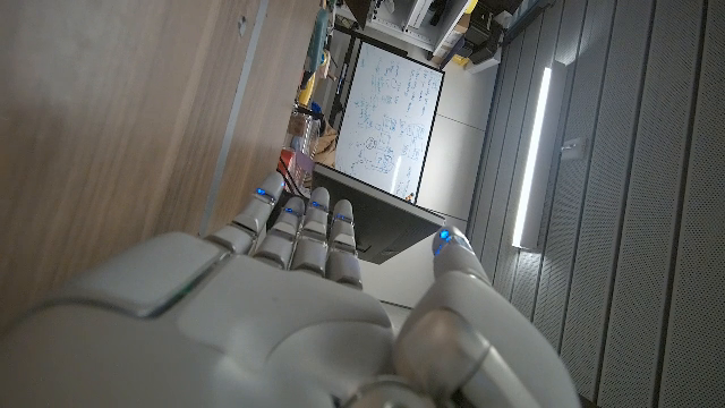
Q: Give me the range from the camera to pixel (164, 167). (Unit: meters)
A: 0.17 metres
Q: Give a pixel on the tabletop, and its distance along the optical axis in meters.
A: (102, 113), 0.12 metres
